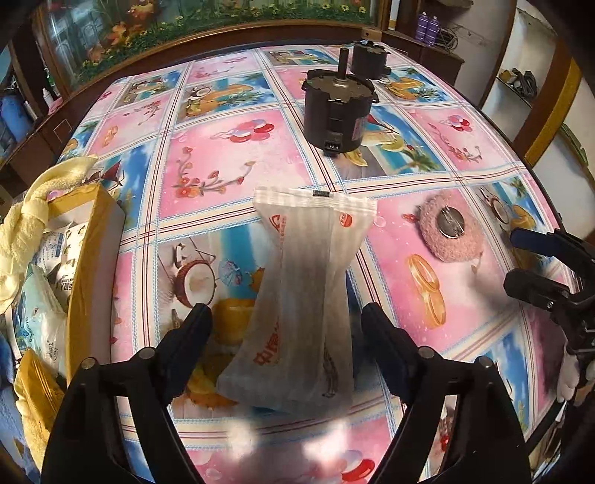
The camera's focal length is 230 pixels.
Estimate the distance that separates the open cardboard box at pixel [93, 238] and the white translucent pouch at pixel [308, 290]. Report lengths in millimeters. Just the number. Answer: 147
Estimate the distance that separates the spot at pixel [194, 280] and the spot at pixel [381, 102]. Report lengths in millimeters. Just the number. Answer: 307
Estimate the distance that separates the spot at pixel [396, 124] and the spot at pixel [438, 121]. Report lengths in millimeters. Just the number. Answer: 90
